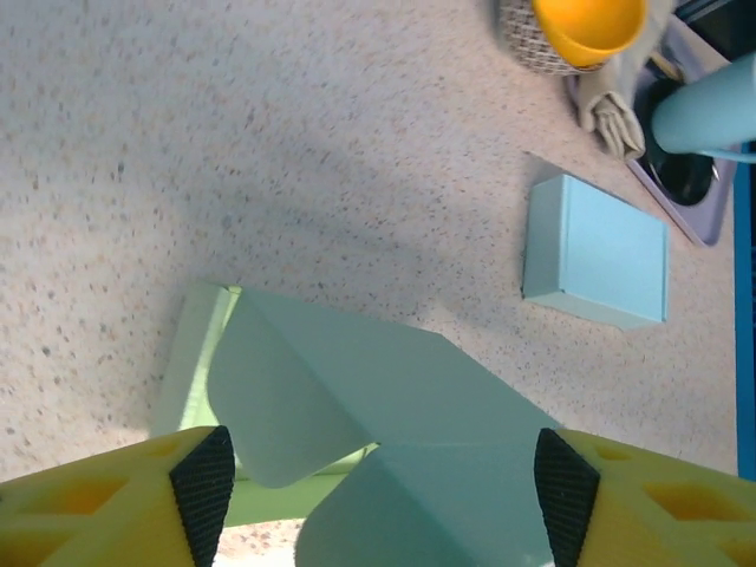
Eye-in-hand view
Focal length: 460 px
Relative to the gripper's current aim, how far over and up or down is the cloth near (607, 89)? Measure in mm.
192 mm right, 43 mm up.
Looking at this frame, how far are the fingertips from the pale blue box near (597, 253)? Measure in mm.
361 mm.
What's the distance from my viewpoint to the cloth near (607, 89)? Measure in mm.
397 mm.
